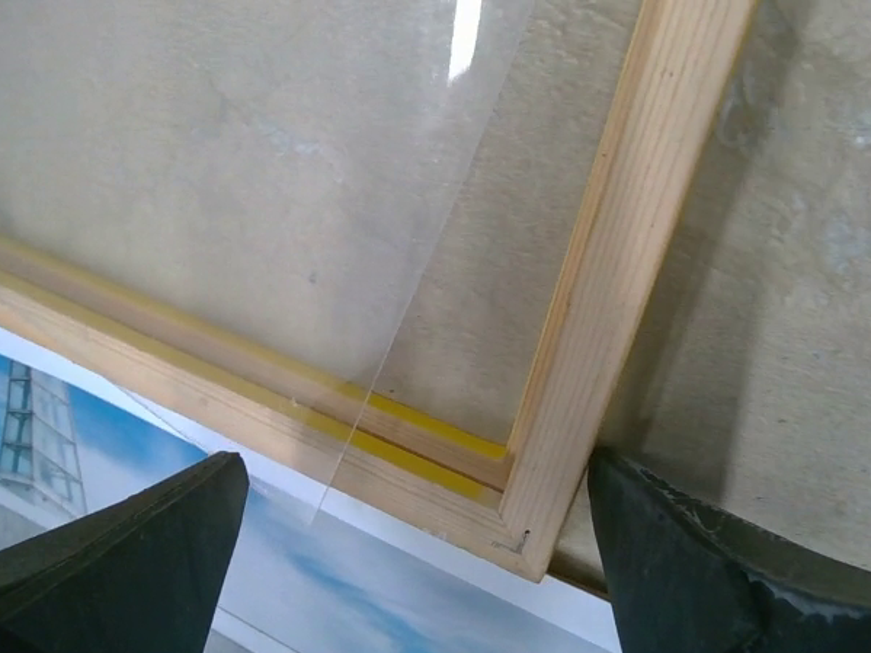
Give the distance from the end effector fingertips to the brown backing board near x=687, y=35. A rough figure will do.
10cm
